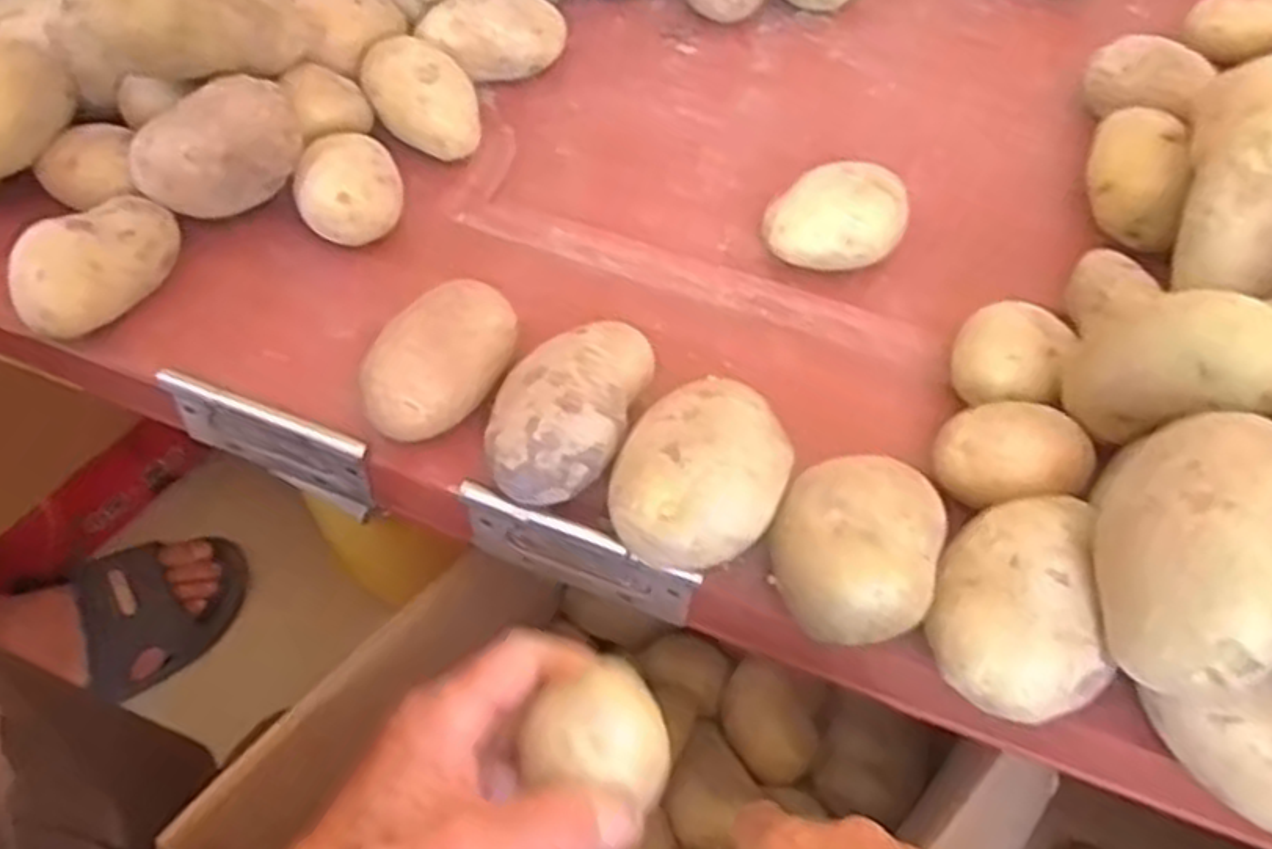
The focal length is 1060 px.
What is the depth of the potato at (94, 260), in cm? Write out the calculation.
Edges: (8, 297), (182, 242)
Real size ~ 8.4 cm
Size in the image = sqrt((182 - 8)**2 + (297 - 242)**2) = 182 px
Distance from the camera = focal length * real size / size in the image = 1060 * 8.4 / 182 = 48.9 cm
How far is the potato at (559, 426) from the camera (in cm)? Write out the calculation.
Edges: (615, 321), (523, 507)
Real size ~ 8.5 cm
Size in the image = sqrt((615 - 523)**2 + (507 - 321)**2) = 208 px
Distance from the camera = focal length * real size / size in the image = 1060 * 8.5 / 208 = 43.3 cm
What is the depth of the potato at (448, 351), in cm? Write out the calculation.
Edges: (372, 428), (505, 296)
Real size ~ 7.9 cm
Size in the image = sqrt((505 - 372)**2 + (428 - 296)**2) = 187 px
Distance from the camera = focal length * real size / size in the image = 1060 * 7.9 / 187 = 44.8 cm
